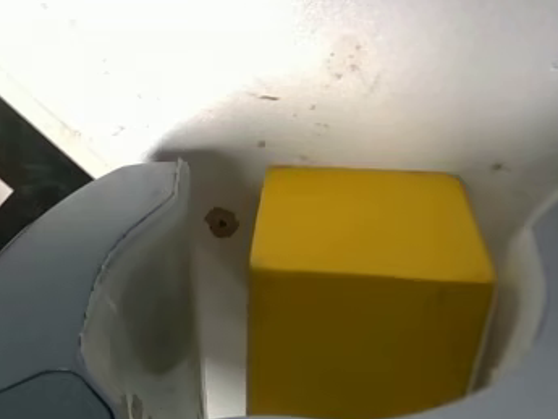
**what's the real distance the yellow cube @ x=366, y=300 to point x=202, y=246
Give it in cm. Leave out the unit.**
5.6

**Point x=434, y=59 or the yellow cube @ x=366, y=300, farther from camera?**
point x=434, y=59

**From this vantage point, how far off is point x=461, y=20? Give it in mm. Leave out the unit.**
125

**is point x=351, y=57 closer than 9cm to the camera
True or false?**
false

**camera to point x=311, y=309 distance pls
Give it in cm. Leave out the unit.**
11.0

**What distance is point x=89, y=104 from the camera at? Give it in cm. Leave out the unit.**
13.6

